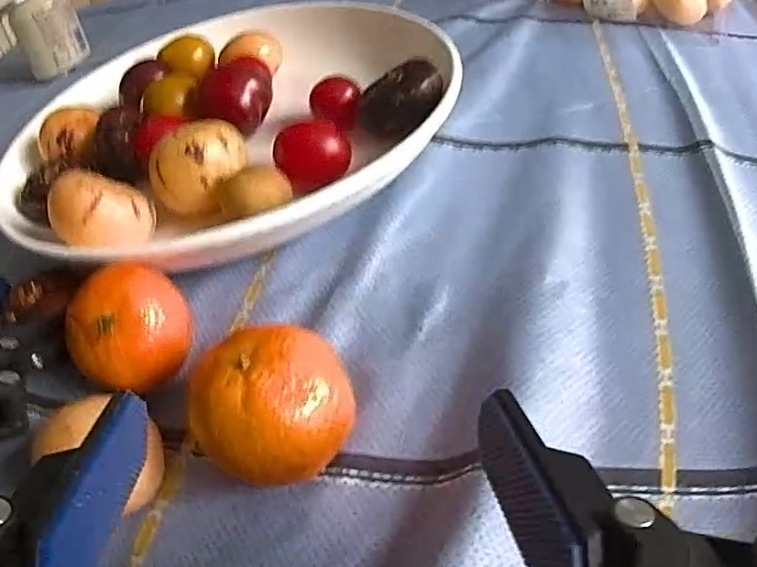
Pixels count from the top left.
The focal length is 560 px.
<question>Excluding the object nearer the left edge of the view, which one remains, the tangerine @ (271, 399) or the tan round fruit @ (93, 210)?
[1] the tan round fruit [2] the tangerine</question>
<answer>[2] the tangerine</answer>
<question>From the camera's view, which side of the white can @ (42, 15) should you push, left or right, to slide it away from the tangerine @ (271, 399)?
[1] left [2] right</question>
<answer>[2] right</answer>
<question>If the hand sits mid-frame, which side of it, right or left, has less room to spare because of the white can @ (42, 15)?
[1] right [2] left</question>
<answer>[2] left</answer>
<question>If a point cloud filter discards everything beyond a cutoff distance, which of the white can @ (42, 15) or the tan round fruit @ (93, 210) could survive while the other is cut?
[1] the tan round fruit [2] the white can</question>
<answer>[1] the tan round fruit</answer>
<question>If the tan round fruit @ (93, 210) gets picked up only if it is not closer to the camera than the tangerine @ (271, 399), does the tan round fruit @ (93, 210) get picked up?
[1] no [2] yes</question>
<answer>[2] yes</answer>
